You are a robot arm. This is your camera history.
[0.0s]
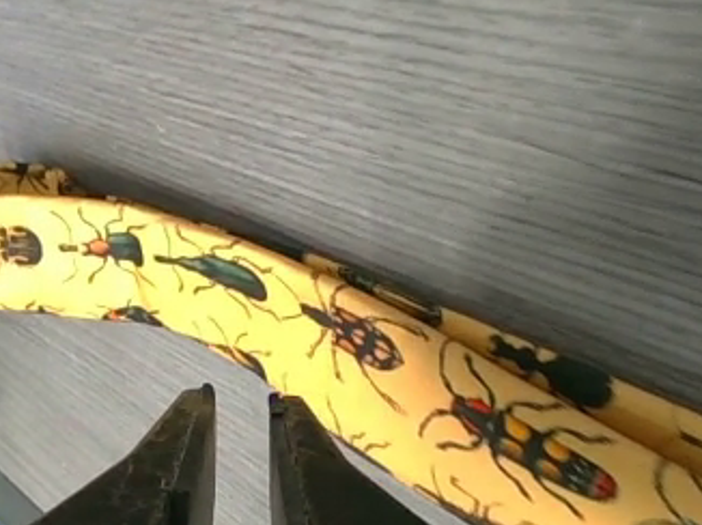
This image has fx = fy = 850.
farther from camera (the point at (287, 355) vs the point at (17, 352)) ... The point at (17, 352).
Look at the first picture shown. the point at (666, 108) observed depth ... 4.7 inches.
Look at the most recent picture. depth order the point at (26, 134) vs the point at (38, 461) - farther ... The point at (38, 461).
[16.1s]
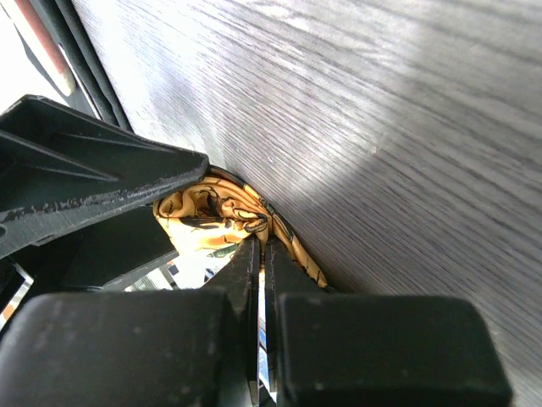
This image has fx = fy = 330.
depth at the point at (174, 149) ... 5.8 inches.
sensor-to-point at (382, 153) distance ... 2.9 inches.
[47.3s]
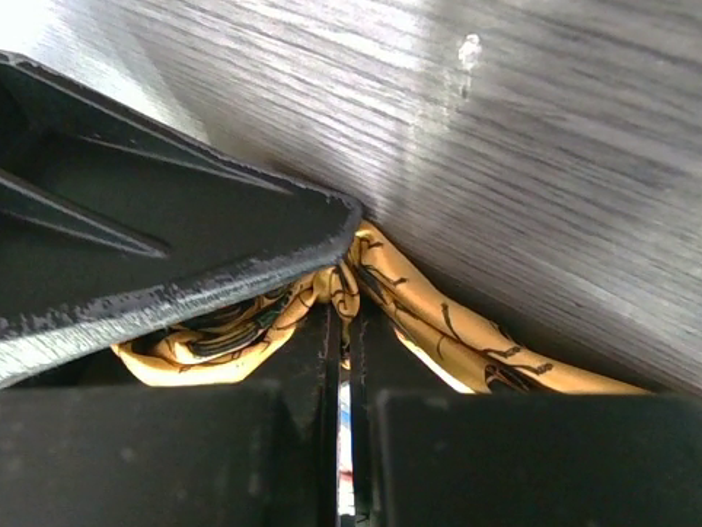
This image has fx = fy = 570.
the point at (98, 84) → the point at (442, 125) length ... 4.4 inches.
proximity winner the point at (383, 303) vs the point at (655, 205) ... The point at (655, 205).
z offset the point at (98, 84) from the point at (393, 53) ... 3.1 inches.
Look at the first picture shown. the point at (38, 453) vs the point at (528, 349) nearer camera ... The point at (528, 349).
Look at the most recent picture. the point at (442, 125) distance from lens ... 3.1 inches.
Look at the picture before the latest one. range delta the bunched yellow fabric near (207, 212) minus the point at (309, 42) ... 3.2 inches.
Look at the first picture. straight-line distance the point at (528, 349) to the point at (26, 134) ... 6.6 inches.
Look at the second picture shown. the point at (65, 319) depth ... 1.3 inches.
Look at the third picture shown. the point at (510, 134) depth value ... 2.8 inches.
